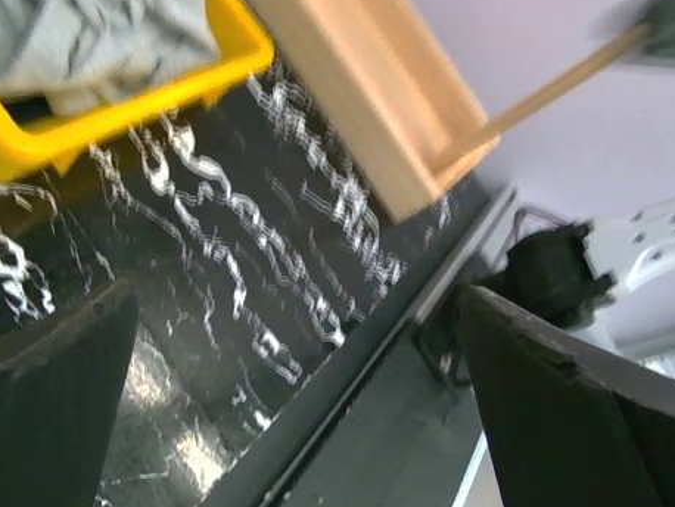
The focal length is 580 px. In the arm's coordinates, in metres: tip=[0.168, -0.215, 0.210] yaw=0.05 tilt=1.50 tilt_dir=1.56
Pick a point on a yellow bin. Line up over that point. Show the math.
Yellow bin: at (136, 108)
Spot straight below the gripper: (29, 443)
Offset right in the image ≈ -0.008 m (measured parallel to the ground, though from here the point appears right of the landing spot)
Offset up in the image ≈ 0.176 m
Image right, in the arm's axes = (cos(yaw), sin(yaw)) = (cos(0.05), sin(0.05)) = (0.999, 0.050)
Image up, in the arm's axes = (-sin(yaw), cos(yaw)) = (-0.050, 0.999)
Move = offset right × image right + offset up × image up = -0.008 × (0.999, 0.050) + 0.176 × (-0.050, 0.999) = (-0.017, 0.175) m
Target = tip + move = (0.168, -0.215) + (-0.017, 0.175) = (0.151, -0.040) m
Length of the move = √((-0.017)² + 0.175²) = 0.176 m
Lined up before moving (within 0.02 m)? 0.176 ≥ 0.02, so no
